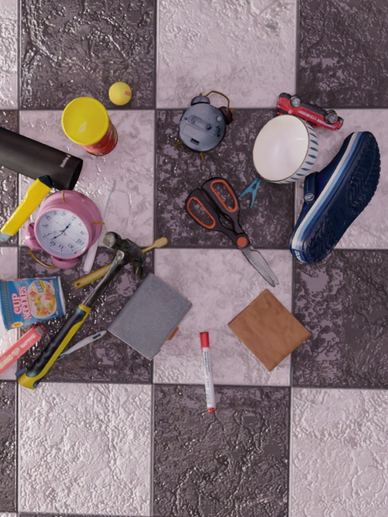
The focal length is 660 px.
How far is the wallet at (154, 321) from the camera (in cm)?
118.6
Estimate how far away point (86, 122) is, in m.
1.05
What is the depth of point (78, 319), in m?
1.15
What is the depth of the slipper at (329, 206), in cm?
113.5
